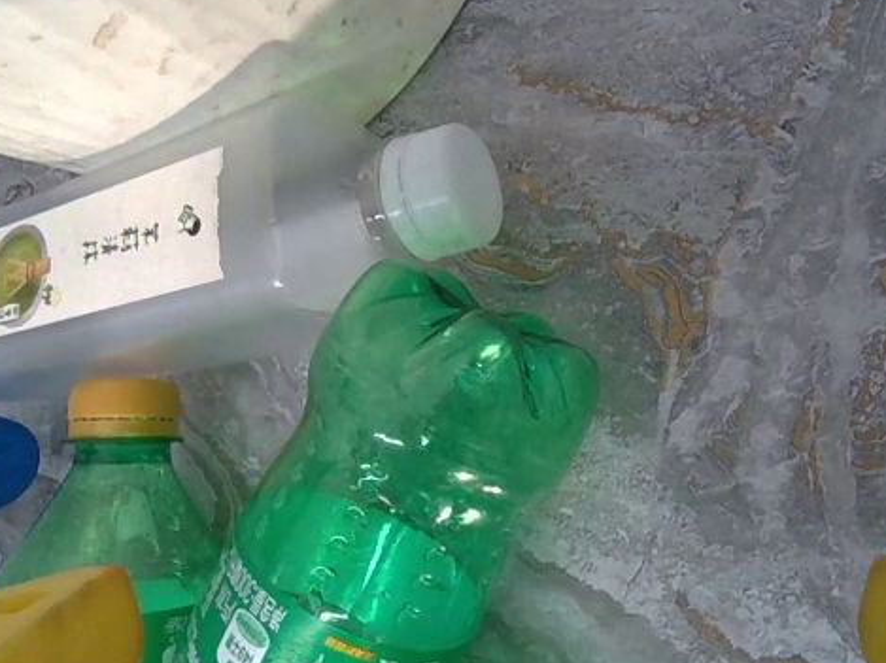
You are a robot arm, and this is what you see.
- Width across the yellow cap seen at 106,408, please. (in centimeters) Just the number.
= 1.6
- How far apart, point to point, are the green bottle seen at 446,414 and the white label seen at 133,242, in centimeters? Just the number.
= 10.0
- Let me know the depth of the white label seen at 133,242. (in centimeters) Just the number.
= 18.6
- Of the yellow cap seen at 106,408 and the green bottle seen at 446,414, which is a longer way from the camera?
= yellow cap
